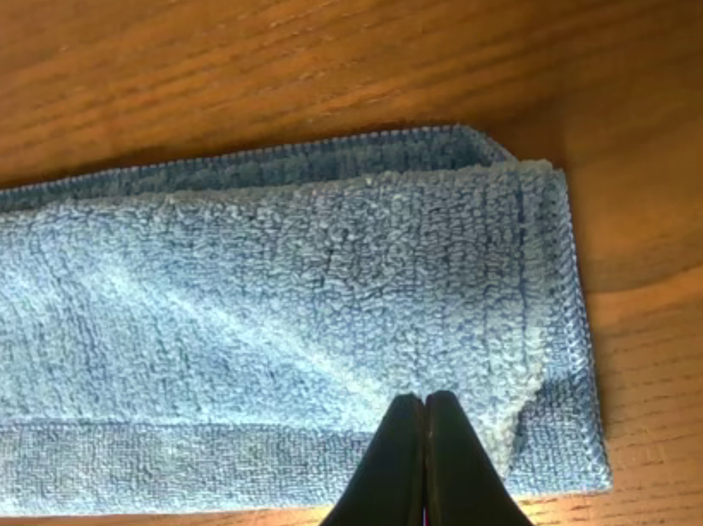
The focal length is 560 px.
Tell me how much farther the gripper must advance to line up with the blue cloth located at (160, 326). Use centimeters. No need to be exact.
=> 6 centimeters
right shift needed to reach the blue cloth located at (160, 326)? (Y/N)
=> N
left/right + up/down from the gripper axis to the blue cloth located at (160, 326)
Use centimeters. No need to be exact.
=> left by 7 centimeters and down by 2 centimeters
